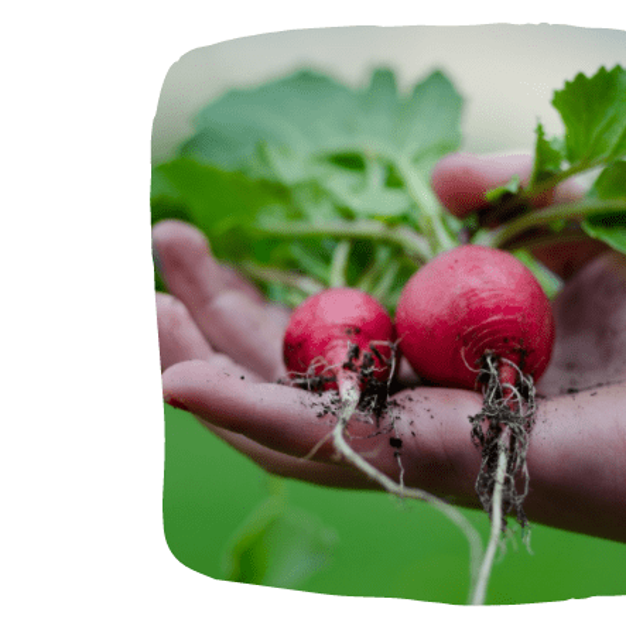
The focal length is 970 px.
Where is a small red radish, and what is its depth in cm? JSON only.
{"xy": [356, 375], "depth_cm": 19.3}
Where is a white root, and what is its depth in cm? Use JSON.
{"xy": [403, 491], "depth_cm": 18.5}
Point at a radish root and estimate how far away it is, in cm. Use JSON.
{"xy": [503, 454], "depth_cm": 18.0}
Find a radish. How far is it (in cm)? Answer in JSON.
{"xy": [482, 356], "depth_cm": 19.2}
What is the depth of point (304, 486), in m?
0.192
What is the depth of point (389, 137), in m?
0.251
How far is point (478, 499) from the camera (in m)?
0.184
